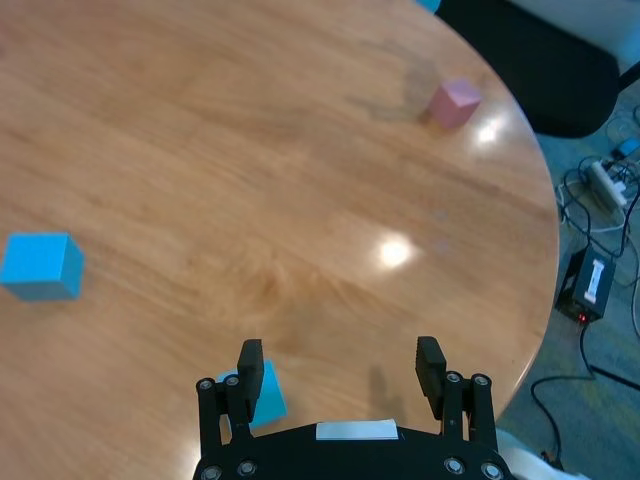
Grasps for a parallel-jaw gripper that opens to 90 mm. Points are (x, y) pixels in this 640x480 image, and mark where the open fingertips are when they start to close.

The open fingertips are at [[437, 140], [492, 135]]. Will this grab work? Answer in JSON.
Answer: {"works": false, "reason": "misses"}

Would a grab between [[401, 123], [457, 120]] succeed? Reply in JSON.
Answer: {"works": false, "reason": "finger_hits_object"}

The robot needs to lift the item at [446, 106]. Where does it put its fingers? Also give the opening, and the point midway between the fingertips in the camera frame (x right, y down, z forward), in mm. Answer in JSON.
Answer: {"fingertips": [[425, 83], [476, 140]], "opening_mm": 78, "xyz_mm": [128, -127, 372]}

